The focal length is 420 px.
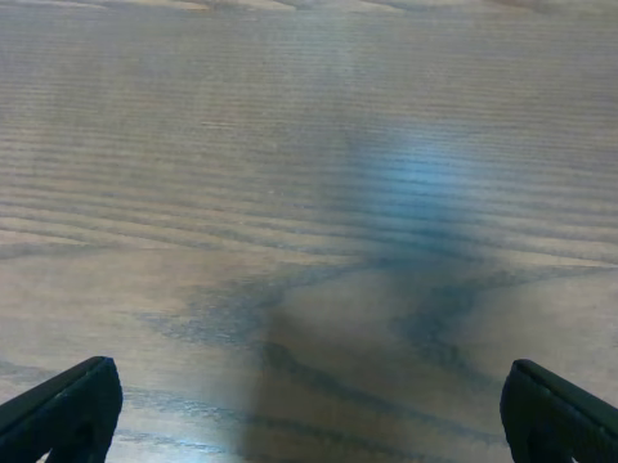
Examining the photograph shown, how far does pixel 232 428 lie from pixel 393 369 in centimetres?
7.4

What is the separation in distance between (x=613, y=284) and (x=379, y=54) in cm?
18.4

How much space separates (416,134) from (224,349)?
0.15 metres

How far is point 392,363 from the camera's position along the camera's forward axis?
187mm

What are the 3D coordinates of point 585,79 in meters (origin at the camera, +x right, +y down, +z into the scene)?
(0.167, -0.092, 0.251)

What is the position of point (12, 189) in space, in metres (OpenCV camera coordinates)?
(-0.168, -0.024, 0.233)

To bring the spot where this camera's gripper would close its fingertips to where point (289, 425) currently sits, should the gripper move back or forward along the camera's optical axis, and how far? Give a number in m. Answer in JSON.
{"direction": "forward", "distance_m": 0.083}

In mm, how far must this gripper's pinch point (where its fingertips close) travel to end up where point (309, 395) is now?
95

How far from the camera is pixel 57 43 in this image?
0.28 meters

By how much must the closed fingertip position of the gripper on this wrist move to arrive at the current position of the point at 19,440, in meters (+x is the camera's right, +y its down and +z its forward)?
(-0.044, -0.001, -0.031)

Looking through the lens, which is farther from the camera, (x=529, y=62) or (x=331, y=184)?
(x=529, y=62)

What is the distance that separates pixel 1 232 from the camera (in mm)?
222

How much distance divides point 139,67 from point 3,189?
0.361 ft

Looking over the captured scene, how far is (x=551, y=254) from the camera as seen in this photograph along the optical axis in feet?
0.67

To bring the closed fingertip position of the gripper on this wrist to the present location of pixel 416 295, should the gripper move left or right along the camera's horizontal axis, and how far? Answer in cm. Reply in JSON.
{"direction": "right", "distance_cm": 5.3}

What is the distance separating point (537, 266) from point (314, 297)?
10.9cm

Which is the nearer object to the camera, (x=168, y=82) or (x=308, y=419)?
(x=308, y=419)

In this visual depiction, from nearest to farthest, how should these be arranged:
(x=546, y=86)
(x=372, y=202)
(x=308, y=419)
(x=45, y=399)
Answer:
(x=45, y=399), (x=308, y=419), (x=372, y=202), (x=546, y=86)

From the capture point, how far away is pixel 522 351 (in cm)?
18.7

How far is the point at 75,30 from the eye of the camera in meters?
0.29

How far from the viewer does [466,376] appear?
18.4 cm

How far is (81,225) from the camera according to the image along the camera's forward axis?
22.2cm

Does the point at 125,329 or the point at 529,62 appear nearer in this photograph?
the point at 125,329

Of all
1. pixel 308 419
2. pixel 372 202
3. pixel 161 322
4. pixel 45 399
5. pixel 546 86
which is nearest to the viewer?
pixel 45 399

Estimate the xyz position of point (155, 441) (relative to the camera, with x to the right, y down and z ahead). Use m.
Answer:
(-0.066, 0.090, 0.177)

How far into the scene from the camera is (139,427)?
0.18 metres

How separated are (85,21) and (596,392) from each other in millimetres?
372
